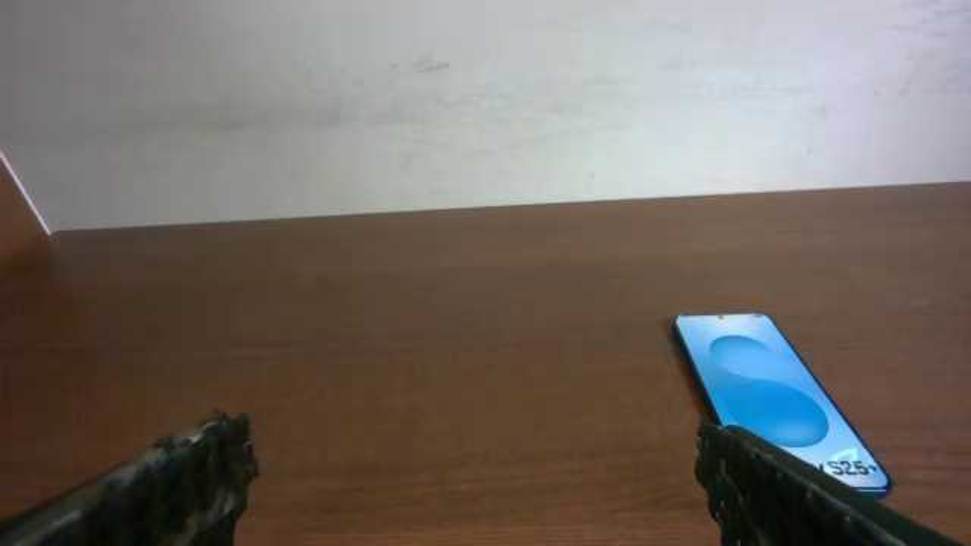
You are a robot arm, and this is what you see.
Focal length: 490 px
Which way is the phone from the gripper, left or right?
right
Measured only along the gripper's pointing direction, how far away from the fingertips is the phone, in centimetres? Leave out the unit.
18.0
